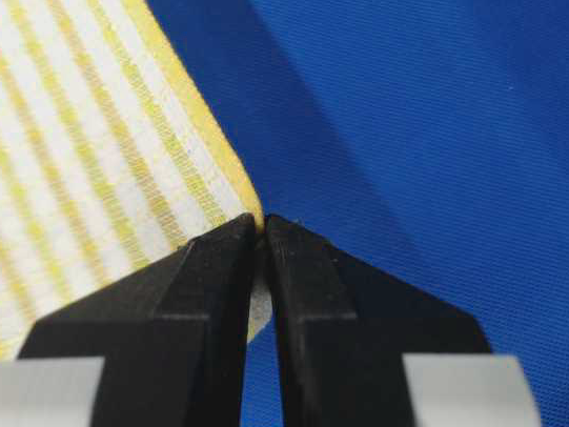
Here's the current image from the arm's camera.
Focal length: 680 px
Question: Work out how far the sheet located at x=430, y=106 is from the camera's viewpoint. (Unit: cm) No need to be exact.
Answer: 23 cm

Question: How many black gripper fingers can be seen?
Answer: Two.

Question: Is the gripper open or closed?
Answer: The gripper is closed, or very nearly so.

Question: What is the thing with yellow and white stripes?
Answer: It is a piece of striped cloth.

